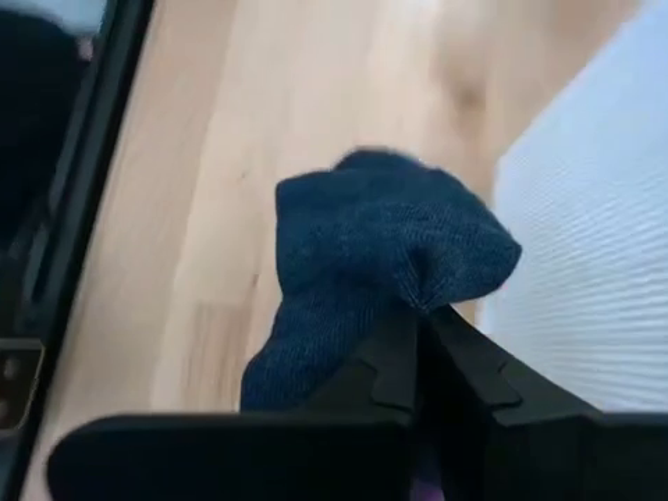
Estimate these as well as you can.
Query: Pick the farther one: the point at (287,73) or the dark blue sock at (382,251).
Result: The point at (287,73) is more distant.
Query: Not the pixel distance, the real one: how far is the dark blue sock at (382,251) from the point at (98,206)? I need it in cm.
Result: Looks like 22.4 cm.
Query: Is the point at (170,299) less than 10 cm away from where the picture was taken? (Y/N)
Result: N
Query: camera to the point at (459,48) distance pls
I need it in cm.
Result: 32.2 cm, roughly.
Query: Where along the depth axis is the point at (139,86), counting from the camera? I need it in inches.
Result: Estimated at 11.2 in.
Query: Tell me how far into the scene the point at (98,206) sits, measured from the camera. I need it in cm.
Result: Roughly 26.8 cm.
